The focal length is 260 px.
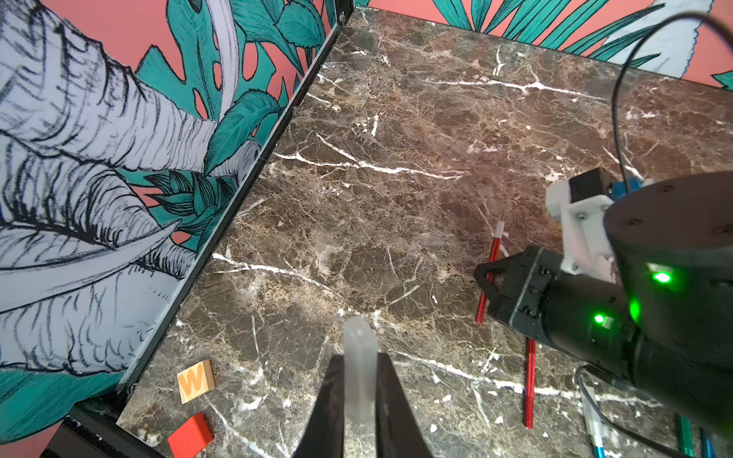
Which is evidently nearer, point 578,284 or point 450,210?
point 578,284

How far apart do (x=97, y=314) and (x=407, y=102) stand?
48.0 centimetres

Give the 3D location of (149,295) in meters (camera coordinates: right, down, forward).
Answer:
(-0.272, 0.089, 0.333)

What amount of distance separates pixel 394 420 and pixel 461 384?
0.267 m

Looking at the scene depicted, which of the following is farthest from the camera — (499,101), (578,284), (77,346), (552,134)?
(499,101)

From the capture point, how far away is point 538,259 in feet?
0.660

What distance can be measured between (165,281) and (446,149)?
0.434m

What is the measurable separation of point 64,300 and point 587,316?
442 millimetres

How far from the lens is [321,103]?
427mm

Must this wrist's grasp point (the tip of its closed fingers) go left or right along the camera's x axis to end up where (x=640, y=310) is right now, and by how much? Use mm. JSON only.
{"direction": "right", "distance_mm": 127}

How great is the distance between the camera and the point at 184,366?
29.7 cm

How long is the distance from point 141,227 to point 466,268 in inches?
15.29

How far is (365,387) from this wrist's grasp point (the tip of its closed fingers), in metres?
0.013

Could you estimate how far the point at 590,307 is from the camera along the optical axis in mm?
173

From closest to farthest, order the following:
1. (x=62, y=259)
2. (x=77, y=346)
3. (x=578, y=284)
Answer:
(x=578, y=284) < (x=62, y=259) < (x=77, y=346)

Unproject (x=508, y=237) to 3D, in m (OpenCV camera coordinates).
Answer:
(0.194, 0.018, 0.336)

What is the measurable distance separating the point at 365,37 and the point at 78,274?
0.519m

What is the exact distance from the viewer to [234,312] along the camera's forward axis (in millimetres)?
316

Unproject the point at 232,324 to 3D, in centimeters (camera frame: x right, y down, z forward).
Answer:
(-15.4, 11.6, 31.1)

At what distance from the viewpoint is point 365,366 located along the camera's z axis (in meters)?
0.082

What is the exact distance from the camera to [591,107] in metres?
0.402

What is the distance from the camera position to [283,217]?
359 millimetres

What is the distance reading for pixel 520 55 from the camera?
44.7 centimetres

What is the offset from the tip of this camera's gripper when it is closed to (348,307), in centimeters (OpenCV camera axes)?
(-1.4, 4.7, 21.8)

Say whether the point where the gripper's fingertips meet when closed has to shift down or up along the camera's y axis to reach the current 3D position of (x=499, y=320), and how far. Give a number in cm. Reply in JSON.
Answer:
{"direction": "down", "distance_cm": 2.4}

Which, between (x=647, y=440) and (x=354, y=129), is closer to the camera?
(x=647, y=440)

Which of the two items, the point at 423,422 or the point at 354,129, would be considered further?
the point at 354,129
